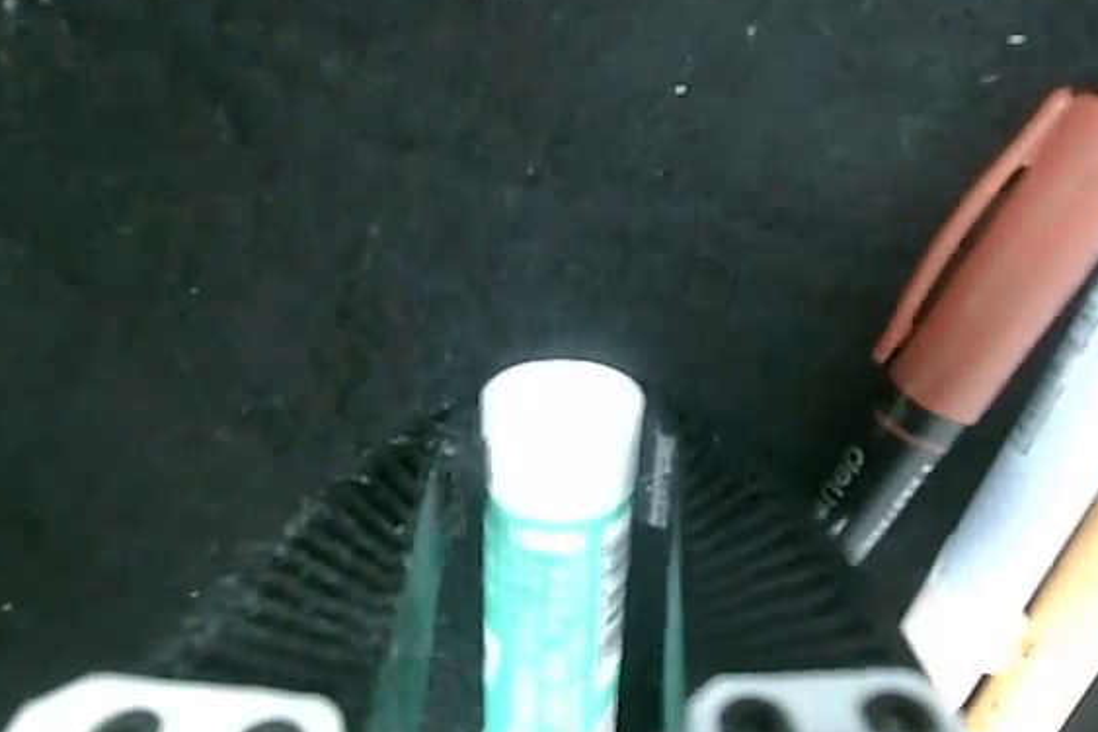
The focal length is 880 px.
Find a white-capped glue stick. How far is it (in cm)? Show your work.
Position in the image: (560, 418)
Edge pixels: (484, 571), (627, 571)
Size in the image = 627 - 484 = 143 px
True size ≈ 2.0 cm
Depth = focal length * true size / size in the image = 880 * 2.0 / 143 = 12.3 cm
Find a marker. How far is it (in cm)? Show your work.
Position in the image: (1089, 155)
Edge pixels: (921, 263), (1031, 347)
Size in the image = sqrt((1031 - 921)^2 + (347 - 263)^2) = 138 px
True size ≈ 1.6 cm
Depth = focal length * true size / size in the image = 880 * 1.6 / 138 = 10.2 cm
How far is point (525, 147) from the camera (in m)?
0.105
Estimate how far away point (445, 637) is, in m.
0.136
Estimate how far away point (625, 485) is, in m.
0.119
